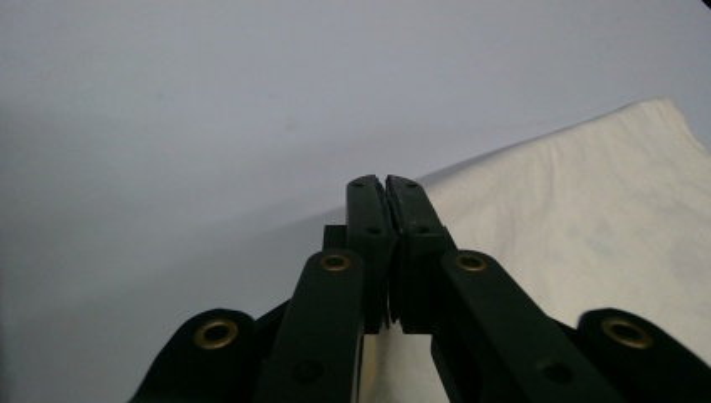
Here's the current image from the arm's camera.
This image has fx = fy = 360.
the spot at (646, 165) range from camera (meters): 0.227
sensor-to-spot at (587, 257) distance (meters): 0.187
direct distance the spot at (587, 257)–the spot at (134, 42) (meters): 0.258
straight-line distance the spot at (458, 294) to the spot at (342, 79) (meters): 0.162
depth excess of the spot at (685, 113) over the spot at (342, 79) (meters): 0.057
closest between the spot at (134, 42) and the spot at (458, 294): spot at (458, 294)
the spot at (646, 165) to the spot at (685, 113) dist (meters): 0.075
